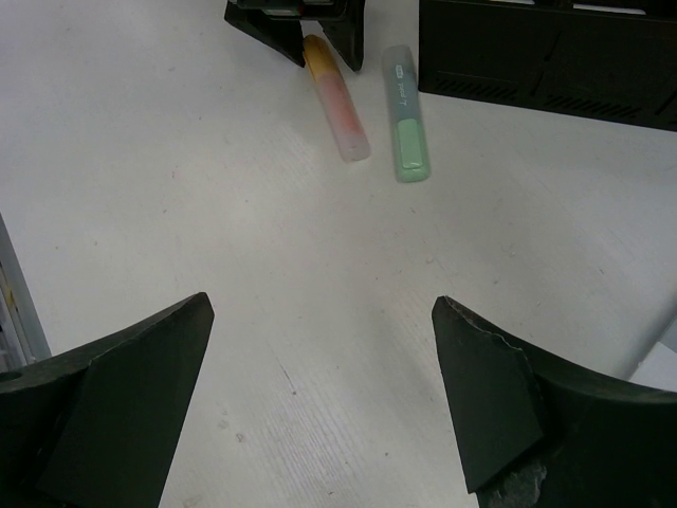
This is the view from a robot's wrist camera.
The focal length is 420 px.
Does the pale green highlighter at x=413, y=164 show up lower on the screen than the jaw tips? no
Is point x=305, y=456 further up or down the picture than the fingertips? down
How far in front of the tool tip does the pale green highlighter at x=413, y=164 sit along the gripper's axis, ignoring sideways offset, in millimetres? roughly 163 millimetres
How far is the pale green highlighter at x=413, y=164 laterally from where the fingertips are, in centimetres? right by 5.9 centimetres
